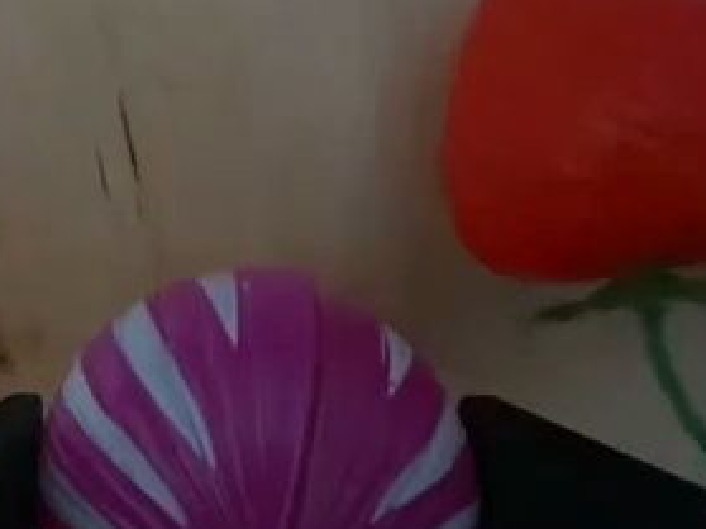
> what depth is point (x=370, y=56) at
0.115m
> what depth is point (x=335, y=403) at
0.090m
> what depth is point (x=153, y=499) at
0.084m
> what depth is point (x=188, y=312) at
0.093m
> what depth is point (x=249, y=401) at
0.087m
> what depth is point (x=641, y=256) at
0.099m
